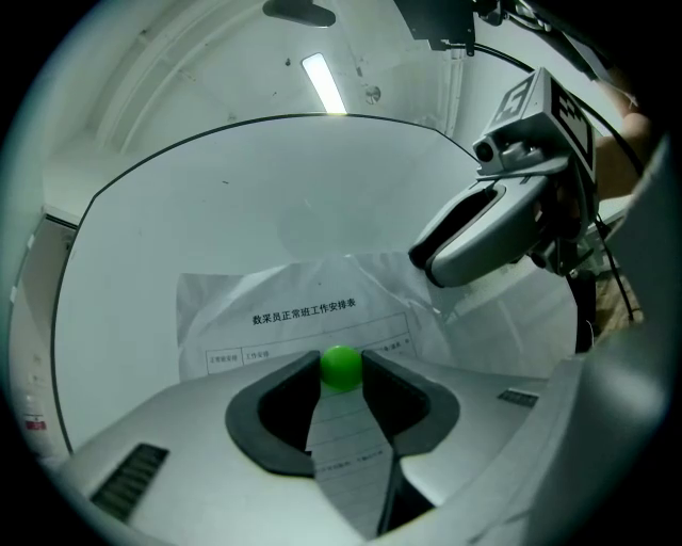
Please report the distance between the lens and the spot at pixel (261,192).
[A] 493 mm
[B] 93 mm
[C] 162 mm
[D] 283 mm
C

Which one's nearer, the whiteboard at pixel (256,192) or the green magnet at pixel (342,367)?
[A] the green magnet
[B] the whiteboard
A

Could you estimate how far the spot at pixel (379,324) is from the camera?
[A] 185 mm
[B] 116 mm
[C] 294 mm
B

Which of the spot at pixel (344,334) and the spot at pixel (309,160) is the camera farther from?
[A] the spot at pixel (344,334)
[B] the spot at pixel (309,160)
B

